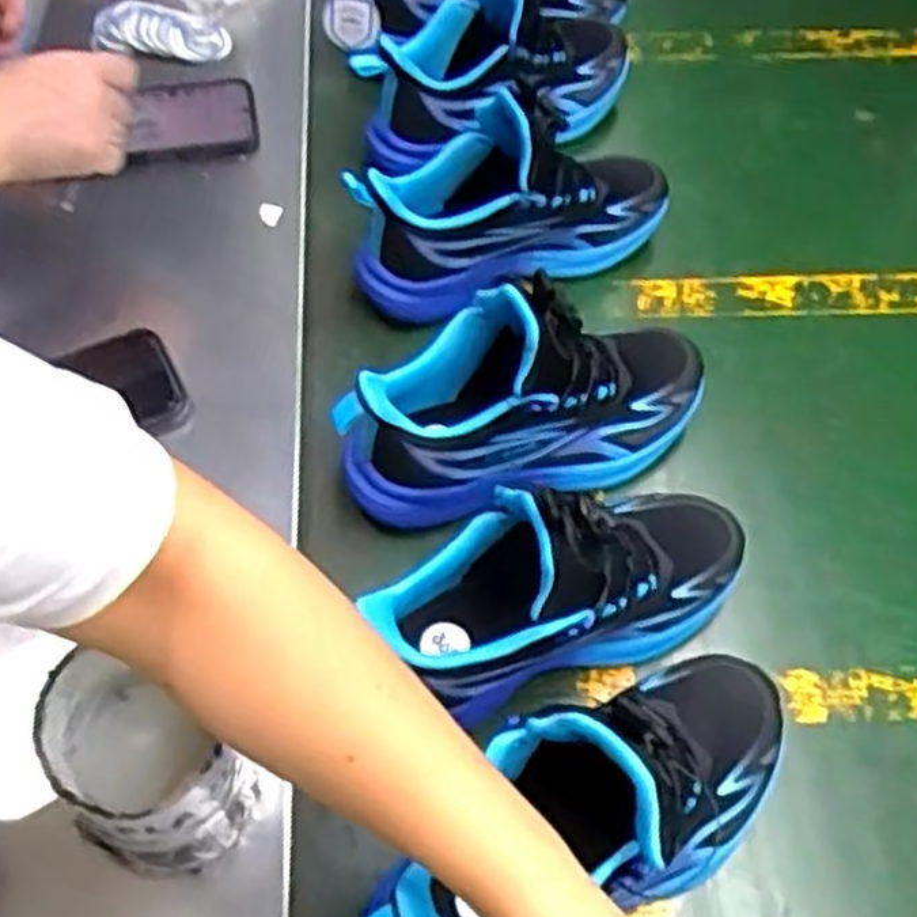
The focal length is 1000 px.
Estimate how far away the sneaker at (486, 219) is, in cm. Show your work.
Opposite edges: (353, 273), (667, 180)
Actual span across the line of sight ≈ 23.1 cm
Span in pixels = √((667 - 353)² + (273 - 180)²) = 327 px
Depth = focal length × actual span / span in pixels = 1000 × 23.1 / 327 = 70.6 cm
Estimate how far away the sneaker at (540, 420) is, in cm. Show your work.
Opposite edges: (338, 436), (700, 354)
Actual span across the line of sight ≈ 22.7 cm
Span in pixels = √((700 - 338)² + (436 - 354)²) = 371 px
Depth = focal length × actual span / span in pixels = 1000 × 22.7 / 371 = 61.2 cm
